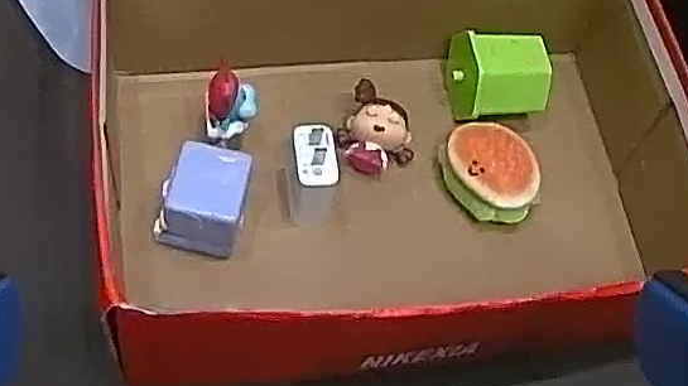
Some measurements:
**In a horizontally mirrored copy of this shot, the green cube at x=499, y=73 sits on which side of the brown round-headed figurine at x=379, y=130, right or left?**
Left

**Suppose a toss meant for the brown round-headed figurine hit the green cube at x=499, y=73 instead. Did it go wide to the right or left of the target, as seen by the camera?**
Right

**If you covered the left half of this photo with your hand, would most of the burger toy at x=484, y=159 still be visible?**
Yes

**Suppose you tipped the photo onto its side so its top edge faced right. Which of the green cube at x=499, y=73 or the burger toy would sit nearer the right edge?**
The green cube

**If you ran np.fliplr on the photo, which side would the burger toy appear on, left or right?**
Left

